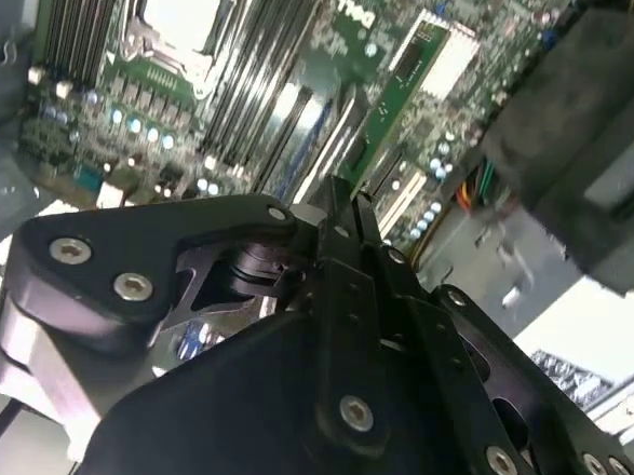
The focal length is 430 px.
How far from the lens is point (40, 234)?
70mm

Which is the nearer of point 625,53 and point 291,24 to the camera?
point 625,53

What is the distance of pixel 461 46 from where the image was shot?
268 millimetres

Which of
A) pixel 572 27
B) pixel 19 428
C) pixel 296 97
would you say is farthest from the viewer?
pixel 19 428

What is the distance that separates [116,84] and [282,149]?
12.7cm

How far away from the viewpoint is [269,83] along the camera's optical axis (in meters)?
0.297

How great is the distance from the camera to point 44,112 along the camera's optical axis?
0.323 metres

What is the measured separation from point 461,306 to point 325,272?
0.150 feet

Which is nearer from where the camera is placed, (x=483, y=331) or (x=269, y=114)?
(x=483, y=331)

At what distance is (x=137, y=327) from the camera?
66 millimetres

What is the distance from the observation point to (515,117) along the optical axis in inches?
9.98

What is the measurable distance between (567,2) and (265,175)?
0.227 metres

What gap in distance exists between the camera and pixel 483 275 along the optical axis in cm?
26.3

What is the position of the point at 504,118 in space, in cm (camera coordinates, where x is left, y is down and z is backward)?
(-11.7, -7.5, -26.5)

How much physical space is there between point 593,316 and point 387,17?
210 mm

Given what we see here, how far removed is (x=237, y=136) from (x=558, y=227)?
0.728 feet

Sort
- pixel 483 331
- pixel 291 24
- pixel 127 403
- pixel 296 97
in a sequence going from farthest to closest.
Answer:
pixel 296 97, pixel 291 24, pixel 483 331, pixel 127 403

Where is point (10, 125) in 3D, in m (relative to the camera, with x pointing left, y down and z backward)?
(0.227, -0.083, -0.309)

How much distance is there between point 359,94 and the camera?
0.793 feet

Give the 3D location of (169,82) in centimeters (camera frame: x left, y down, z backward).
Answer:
(10.7, -11.2, -30.3)

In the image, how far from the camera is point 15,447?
149.9cm

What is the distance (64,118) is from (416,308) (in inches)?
12.75

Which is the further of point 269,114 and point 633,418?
point 633,418
